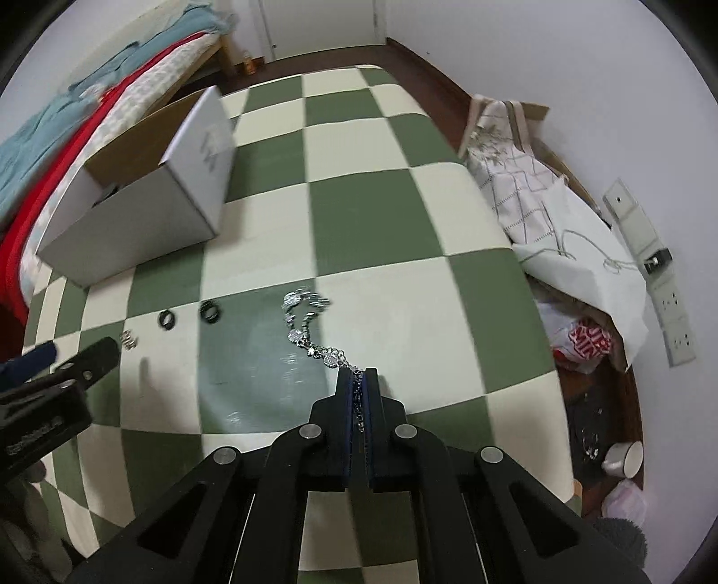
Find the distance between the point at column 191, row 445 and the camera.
about 12.1 centimetres
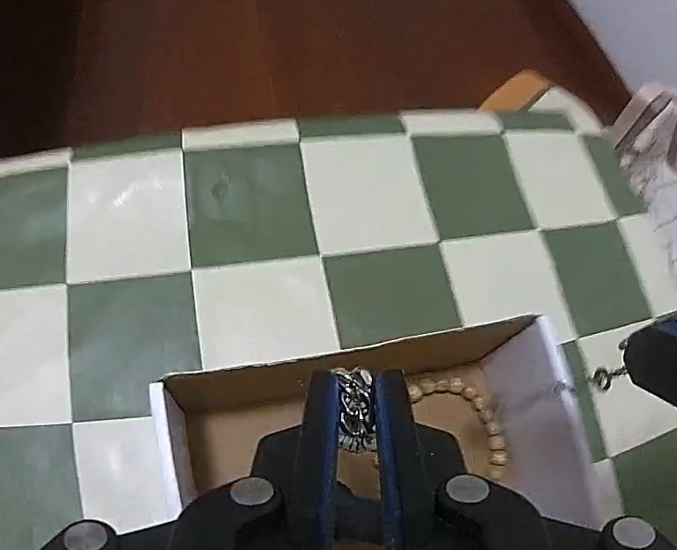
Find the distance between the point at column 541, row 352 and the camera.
about 24.8 centimetres
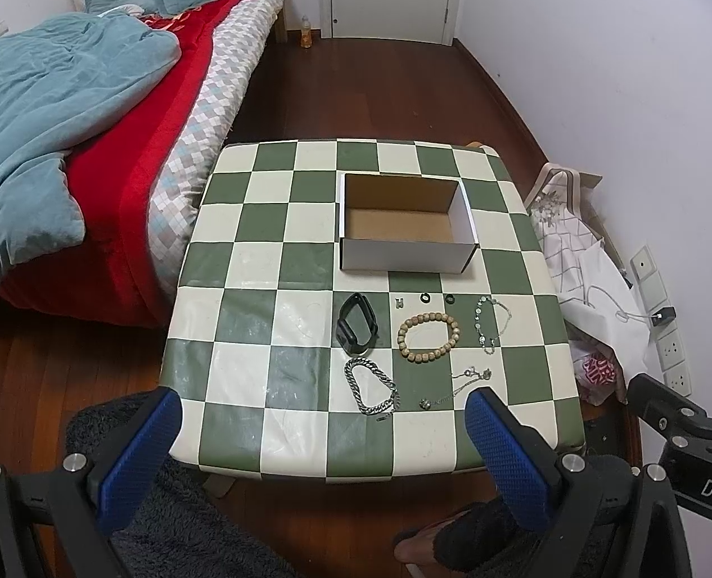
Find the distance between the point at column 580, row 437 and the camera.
about 38.2 centimetres
